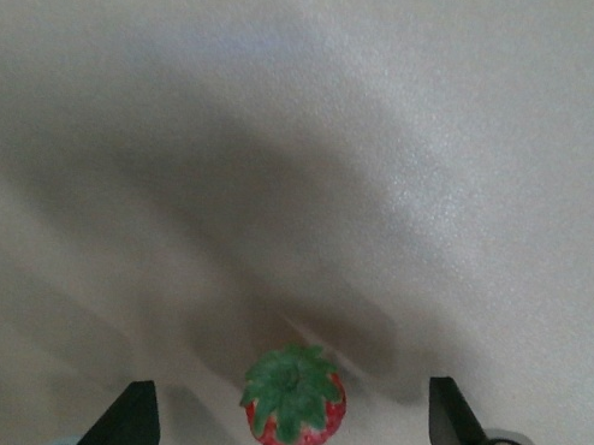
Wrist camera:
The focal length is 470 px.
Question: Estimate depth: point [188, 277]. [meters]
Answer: 0.143 m

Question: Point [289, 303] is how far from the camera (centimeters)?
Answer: 14.4 cm

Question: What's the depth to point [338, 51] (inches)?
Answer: 5.3 in

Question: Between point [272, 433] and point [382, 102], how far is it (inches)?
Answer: 3.8 in

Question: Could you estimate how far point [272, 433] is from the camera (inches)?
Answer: 4.6 in

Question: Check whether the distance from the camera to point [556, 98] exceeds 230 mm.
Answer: no

